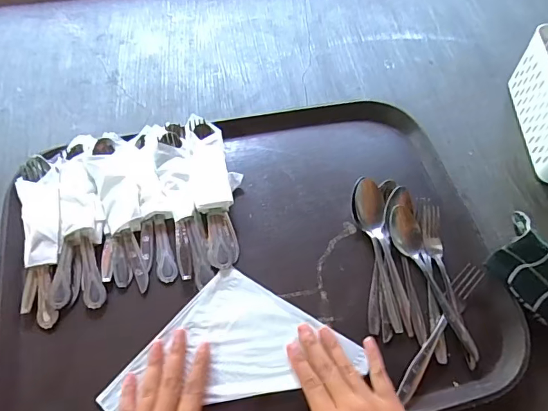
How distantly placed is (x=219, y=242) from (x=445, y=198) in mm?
266

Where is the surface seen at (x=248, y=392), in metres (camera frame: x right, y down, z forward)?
(-0.023, 0.173, 0.407)

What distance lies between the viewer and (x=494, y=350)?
0.436 meters

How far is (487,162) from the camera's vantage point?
1.854 ft

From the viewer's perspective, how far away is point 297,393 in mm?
408

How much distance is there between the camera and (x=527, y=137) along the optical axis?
1.883ft

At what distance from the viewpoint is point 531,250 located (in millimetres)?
439

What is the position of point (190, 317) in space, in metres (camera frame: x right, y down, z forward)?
(-0.082, 0.110, 0.433)

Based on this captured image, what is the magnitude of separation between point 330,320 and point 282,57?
15.20 inches

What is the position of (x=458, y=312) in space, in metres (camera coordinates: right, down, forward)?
(0.190, 0.110, 0.455)

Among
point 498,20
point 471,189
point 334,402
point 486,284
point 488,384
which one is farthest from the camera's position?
point 498,20

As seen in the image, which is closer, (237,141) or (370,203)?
(370,203)

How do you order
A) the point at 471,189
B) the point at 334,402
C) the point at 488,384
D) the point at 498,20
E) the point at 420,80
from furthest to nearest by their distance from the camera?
1. the point at 498,20
2. the point at 420,80
3. the point at 471,189
4. the point at 488,384
5. the point at 334,402

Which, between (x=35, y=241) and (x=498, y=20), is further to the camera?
(x=498, y=20)

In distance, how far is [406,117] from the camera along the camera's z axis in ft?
1.837

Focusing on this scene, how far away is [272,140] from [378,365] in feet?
0.953

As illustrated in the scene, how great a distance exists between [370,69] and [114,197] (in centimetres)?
39.4

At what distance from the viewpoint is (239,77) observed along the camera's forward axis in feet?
2.018

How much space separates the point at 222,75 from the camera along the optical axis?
61.5 centimetres

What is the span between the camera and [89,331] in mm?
432

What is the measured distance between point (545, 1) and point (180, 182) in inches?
25.98

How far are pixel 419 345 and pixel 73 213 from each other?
0.382 m
